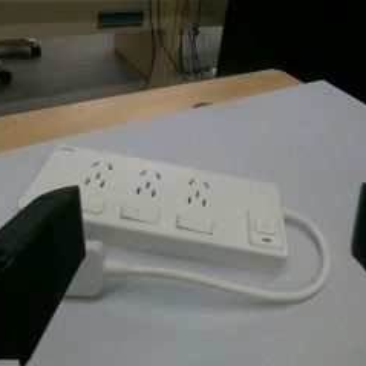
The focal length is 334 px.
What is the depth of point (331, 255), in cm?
29.6
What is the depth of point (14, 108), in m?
1.464
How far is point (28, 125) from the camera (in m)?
0.399
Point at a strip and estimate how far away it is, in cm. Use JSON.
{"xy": [159, 207], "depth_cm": 27.2}
